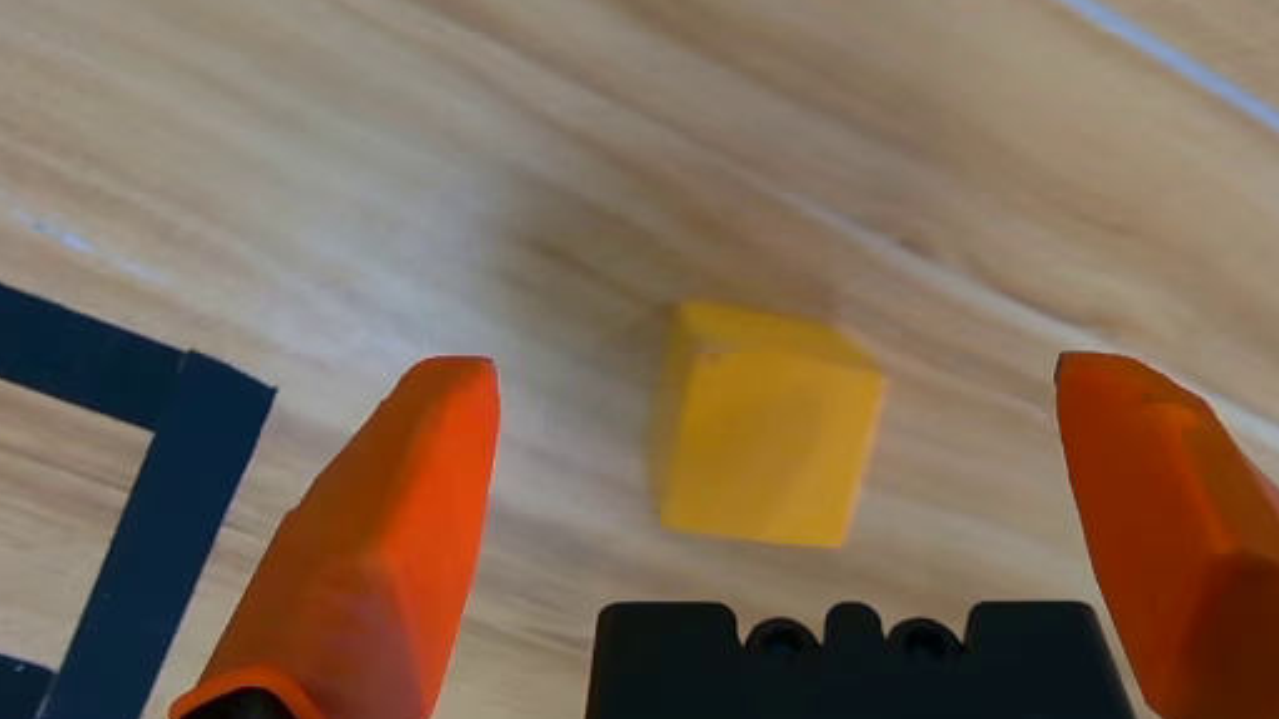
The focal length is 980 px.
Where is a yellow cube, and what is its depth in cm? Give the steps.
Pixel: (767, 414)
Edges: (742, 537), (785, 319)
Apparent size = √((785 − 742)² + (537 − 319)²) = 222 px
Physical size ≈ 4.8 cm
Depth = focal length × physical size / apparent size = 980 × 4.8 / 222 = 21.2 cm
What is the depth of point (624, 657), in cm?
7.7
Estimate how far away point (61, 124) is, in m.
0.194
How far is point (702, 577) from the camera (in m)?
0.241
